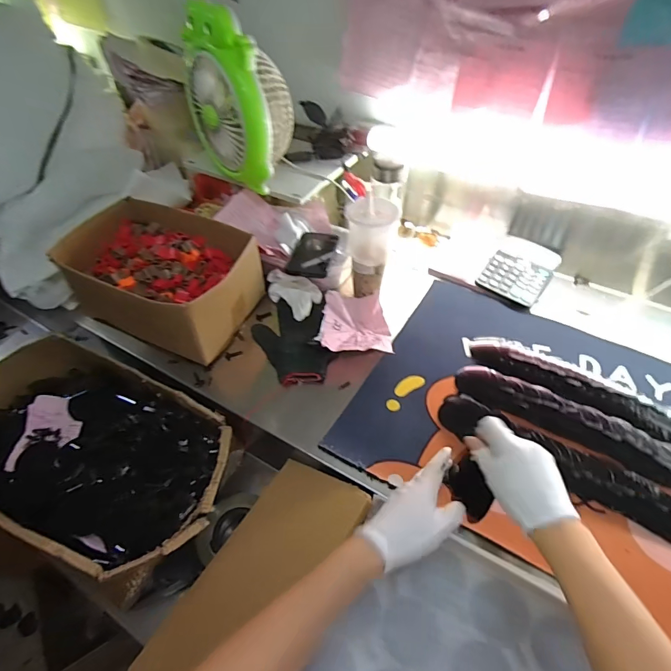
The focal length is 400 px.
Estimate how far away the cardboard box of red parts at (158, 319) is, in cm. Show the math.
Edge pixels: (65, 236), (252, 314)
Real span ≈ 36.9 cm
Apparent span = √((252 − 65)² + (314 − 236)²) = 203 px
Distance = focal length × real span / apparent span = 400 × 36.9 / 203 = 72.7 cm
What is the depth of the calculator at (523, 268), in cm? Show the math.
Edge pixels: (489, 257), (547, 287)
Real span ≈ 12.8 cm
Apparent span = √((547 − 489)² + (287 − 257)²) = 65 px
Distance = focal length × real span / apparent span = 400 × 12.8 / 65 = 78.8 cm
